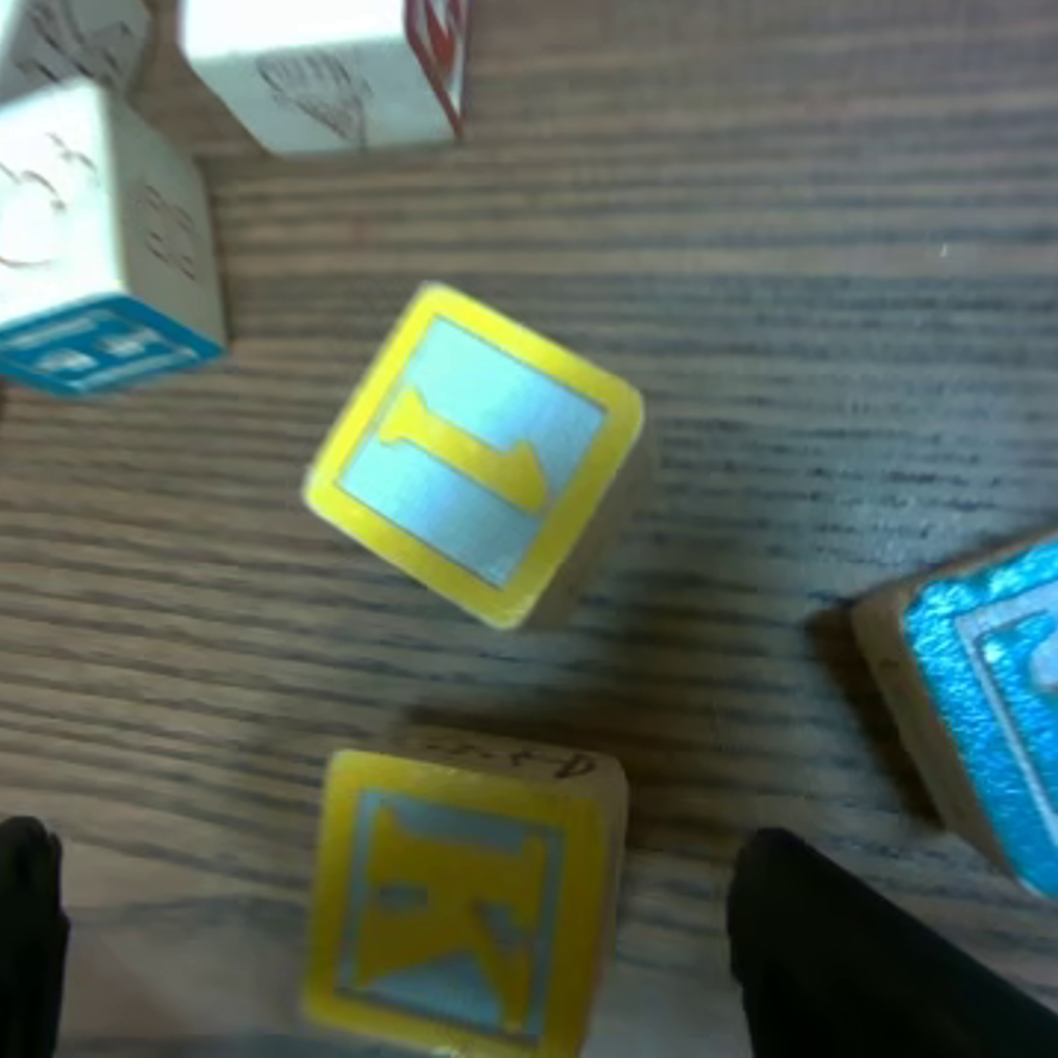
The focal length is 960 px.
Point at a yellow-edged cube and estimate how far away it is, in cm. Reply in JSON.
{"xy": [481, 470], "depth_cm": 10.5}
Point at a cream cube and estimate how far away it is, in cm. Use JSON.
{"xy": [331, 69], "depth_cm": 12.4}
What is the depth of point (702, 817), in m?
0.12
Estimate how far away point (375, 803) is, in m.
0.10
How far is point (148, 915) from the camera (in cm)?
14.4
